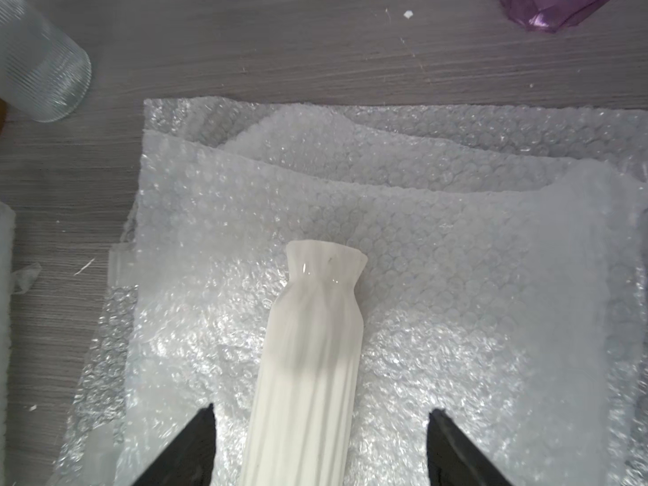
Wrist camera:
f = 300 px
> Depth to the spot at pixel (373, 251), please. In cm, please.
21.5 centimetres or so.
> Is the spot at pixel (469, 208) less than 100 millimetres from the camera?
No
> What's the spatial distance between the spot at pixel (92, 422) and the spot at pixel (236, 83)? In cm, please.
Approximately 30.2 centimetres.
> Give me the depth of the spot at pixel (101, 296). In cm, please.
It's about 26.8 centimetres away.
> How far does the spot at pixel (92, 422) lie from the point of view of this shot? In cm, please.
Estimated at 24.3 centimetres.
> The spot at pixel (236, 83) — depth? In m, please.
About 0.289 metres from the camera.
